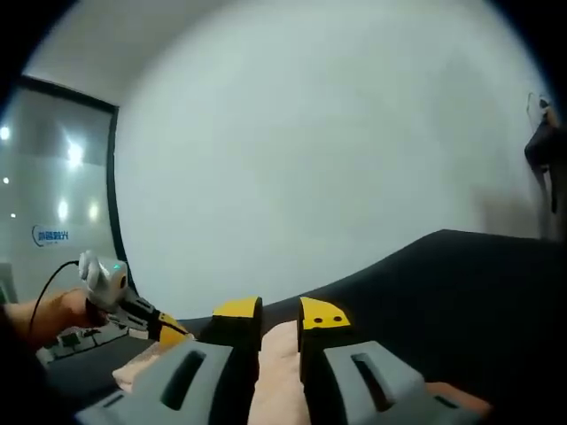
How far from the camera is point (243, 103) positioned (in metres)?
0.514

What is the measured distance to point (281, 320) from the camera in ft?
1.124

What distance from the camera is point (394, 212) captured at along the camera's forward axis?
0.399 meters

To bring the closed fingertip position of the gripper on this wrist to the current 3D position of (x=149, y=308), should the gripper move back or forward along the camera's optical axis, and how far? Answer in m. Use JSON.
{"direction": "forward", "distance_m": 0.109}

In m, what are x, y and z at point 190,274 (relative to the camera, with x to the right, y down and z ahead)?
(-0.329, 0.225, 0.585)

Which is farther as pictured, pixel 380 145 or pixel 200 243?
pixel 200 243

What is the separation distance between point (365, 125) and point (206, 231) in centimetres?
55.3

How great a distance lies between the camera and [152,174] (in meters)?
0.648

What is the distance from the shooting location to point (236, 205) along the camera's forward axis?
0.521 meters

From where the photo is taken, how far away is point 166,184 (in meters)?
0.618

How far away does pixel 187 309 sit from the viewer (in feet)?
1.968

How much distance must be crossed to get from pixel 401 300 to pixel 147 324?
1.287 ft

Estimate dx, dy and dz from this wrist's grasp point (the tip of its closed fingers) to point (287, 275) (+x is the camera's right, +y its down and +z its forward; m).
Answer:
(0.003, 0.115, 0.353)

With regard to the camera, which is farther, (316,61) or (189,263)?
(189,263)

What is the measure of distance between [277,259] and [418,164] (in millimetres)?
452

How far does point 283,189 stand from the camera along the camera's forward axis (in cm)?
48.0

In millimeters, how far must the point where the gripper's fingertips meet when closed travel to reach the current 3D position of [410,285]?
214

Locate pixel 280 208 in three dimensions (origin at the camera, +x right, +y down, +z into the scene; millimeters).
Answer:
(-5, -9, 484)

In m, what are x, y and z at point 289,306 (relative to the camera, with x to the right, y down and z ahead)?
(0.017, 0.225, 0.404)

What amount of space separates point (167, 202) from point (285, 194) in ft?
1.511

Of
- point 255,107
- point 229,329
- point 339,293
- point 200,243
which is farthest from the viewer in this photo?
point 200,243

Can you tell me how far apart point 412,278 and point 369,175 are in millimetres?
267

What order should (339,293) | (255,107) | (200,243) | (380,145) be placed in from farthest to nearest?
(200,243) → (255,107) → (380,145) → (339,293)

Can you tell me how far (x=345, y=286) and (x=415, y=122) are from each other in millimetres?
459

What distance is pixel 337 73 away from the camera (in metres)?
0.419

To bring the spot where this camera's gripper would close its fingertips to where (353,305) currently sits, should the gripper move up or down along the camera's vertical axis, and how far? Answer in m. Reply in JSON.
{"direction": "down", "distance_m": 0.100}

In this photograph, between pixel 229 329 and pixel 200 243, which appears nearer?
pixel 229 329
